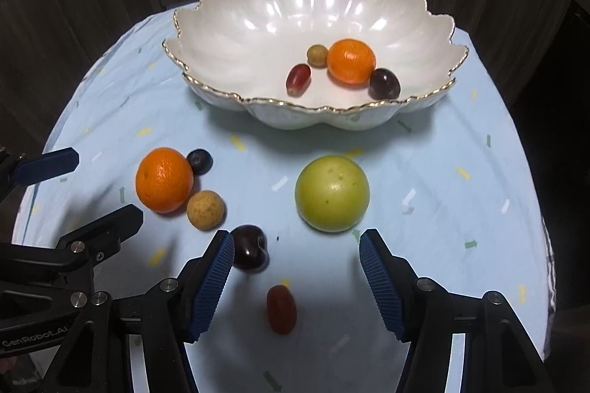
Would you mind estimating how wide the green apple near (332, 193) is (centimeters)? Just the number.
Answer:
4.6
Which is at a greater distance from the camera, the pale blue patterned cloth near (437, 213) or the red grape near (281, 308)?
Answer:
pale blue patterned cloth
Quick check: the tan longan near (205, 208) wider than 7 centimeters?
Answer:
no
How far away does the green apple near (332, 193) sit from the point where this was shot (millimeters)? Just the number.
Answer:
142
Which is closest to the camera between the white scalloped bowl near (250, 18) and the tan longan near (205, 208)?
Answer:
tan longan
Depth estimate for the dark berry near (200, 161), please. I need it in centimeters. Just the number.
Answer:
19.1
